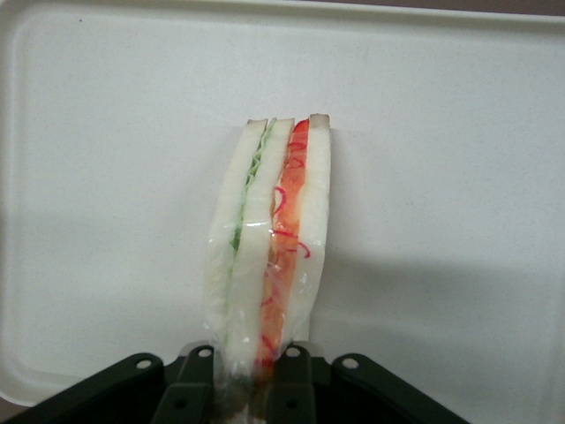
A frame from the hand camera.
Measured from the camera, the sandwich @ (x=269, y=247) is 13 cm away.
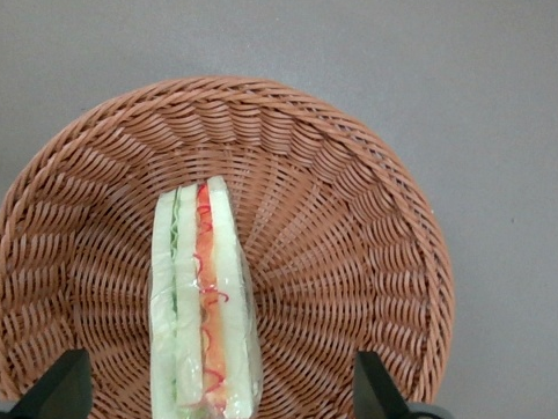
Measured from the camera, the sandwich @ (x=200, y=313) is 23 cm away.
